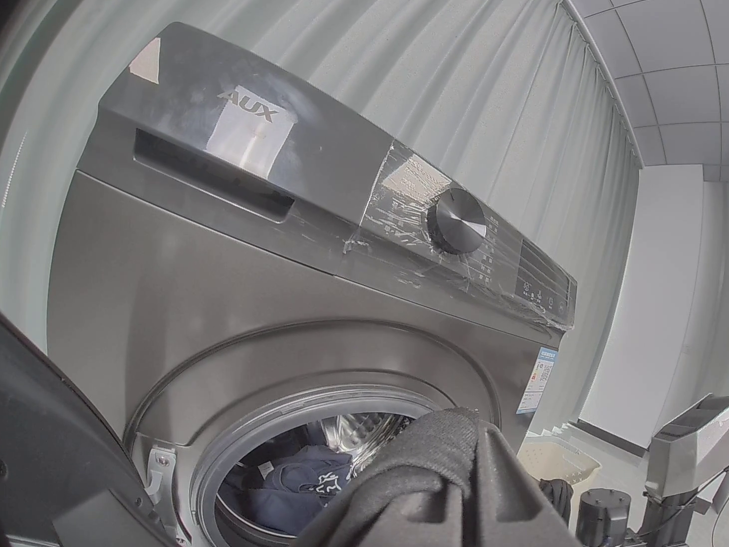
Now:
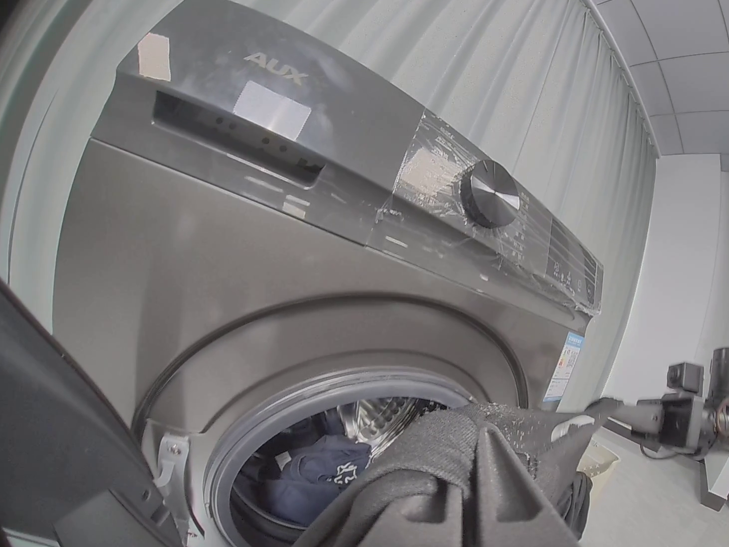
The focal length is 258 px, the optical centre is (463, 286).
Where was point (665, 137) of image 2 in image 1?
[648, 148]
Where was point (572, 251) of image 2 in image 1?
[543, 269]
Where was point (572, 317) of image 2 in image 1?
[544, 333]
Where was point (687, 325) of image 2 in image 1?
[669, 332]
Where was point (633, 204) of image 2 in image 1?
[616, 214]
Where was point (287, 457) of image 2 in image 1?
[269, 467]
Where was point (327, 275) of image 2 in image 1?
[300, 303]
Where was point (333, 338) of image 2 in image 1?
[307, 359]
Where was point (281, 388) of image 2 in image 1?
[260, 405]
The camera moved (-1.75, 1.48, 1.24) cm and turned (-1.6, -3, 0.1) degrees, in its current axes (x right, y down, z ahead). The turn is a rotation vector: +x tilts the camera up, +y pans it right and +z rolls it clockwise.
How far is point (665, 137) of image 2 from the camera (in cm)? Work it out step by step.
In image 1: (648, 148)
Lens distortion: too large to triangulate
Estimated depth ~ 208.9 cm
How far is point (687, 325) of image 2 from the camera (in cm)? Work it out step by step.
In image 1: (669, 332)
Lens distortion: too large to triangulate
Estimated depth ~ 184.5 cm
